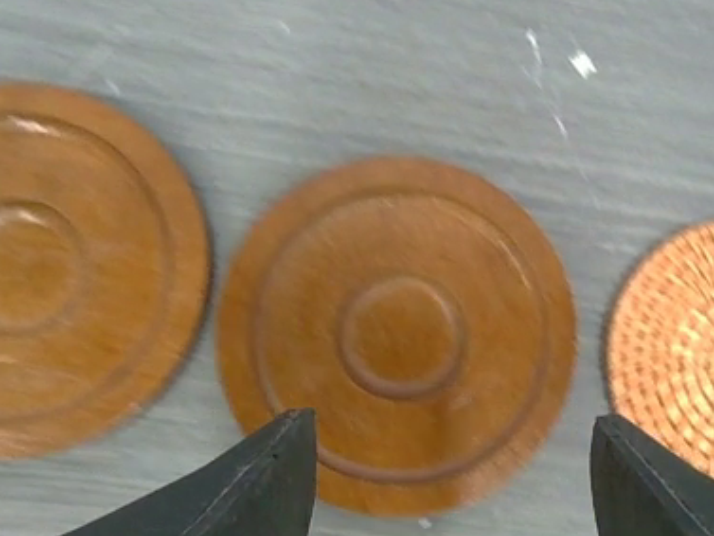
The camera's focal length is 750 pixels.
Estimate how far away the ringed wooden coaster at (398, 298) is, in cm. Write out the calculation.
True span ~ 10.8 cm
Opposite edges: (266, 212), (532, 452)
Span in pixels = sqrt((532 - 266)**2 + (452 - 212)**2) = 358 px
Depth = focal length * true span / span in pixels = 750 * 10.8 / 358 = 22.6 cm
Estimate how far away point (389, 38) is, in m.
0.245
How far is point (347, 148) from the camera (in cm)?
23.9
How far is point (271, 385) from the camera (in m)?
0.218
